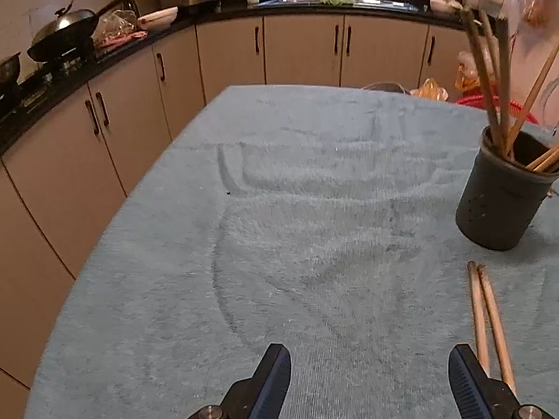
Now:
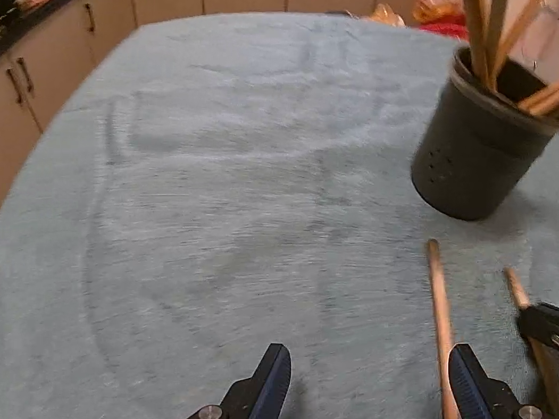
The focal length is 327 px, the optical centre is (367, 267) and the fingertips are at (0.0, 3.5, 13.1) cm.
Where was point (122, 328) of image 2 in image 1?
[250, 302]
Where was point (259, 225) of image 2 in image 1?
[353, 245]
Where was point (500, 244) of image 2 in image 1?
[520, 267]
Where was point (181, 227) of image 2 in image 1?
[294, 242]
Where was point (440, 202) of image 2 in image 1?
[476, 237]
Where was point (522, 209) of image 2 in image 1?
[538, 244]
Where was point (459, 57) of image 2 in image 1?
[485, 133]
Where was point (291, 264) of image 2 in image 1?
[375, 271]
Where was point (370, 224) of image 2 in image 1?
[428, 249]
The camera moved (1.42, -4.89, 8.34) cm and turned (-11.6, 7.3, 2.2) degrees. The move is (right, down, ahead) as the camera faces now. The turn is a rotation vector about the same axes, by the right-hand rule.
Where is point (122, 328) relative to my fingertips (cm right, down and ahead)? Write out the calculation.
Same point in image 1: (250, 302)
Lens distortion: too large to triangulate
Estimated depth ≈ 13.9 cm
Right of the camera ≈ -13.3 cm
Down from the camera ≈ 3.3 cm
Offset = (right, down, depth) − fingertips = (-13.3, 3.3, 13.9) − (0.0, 3.5, 13.1) = (-13.3, -0.2, 0.8) cm
Between the fingers? no
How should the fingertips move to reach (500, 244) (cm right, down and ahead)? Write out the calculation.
Same point in image 1: (520, 267)
Lens distortion: noticeable, but triangulation still works here
With the camera's turn undone = (520, 267) rotated by (11.6, -7.3, -2.2) degrees = (473, 196)
Parallax in y = 196 − 244 = -48 px
Pixels from centre = 196 − 267 = -71 px
Depth = (focal length × move down − pixels from centre × move ahead) / parallax = (327 × (-4.89) − (-71) × 8.34) / (-48) = (-1599.03 − (-592.14)) / (-48) = -1006.89 / (-48) = 21.0 cm
Right of the camera ≈ 9.1 cm
Down from the camera ≈ -1.6 cm
Offset = (right, down, depth) − fingertips = (9.1, -1.6, 21.0) − (0.0, 3.5, 13.1) = (9.1, -5.1, 7.9) cm
Between the fingers? no
